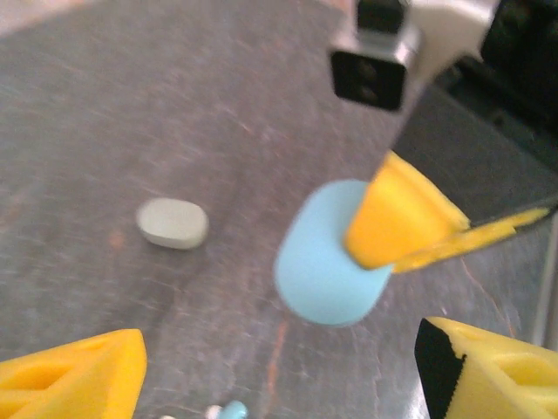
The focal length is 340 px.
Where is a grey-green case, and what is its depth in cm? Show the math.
Position in the image: (173, 224)
Edge pixels: (136, 217), (208, 229)
Span in the image = √((208 − 136)² + (229 − 217)²) = 73 px
Real span ≈ 6.2 cm
Depth = focal length × real span ÷ span in the image = 340 × 6.2 ÷ 73 = 28.9 cm
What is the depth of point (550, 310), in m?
0.331
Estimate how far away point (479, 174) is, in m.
0.110
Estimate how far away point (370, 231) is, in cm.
11.9
